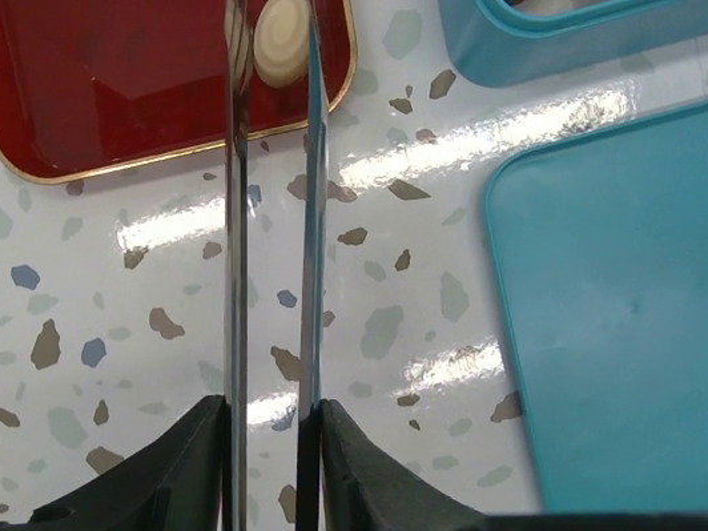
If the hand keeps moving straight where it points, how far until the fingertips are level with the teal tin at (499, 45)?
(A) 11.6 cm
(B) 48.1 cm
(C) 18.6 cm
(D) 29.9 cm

A

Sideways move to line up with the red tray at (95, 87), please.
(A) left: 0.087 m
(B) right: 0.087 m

A

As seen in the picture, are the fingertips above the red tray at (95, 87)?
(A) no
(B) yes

A

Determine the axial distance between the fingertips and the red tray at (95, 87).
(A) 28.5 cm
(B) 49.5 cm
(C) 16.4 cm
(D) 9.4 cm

C

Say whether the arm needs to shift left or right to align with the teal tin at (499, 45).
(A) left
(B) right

B

